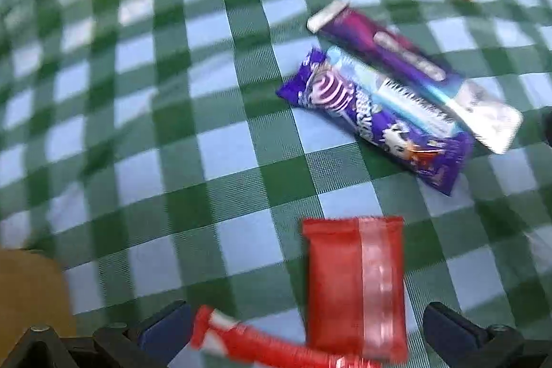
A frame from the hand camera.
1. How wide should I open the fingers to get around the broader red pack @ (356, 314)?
51 mm
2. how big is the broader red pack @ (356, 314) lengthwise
73 mm
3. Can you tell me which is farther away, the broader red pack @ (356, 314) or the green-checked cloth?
the green-checked cloth
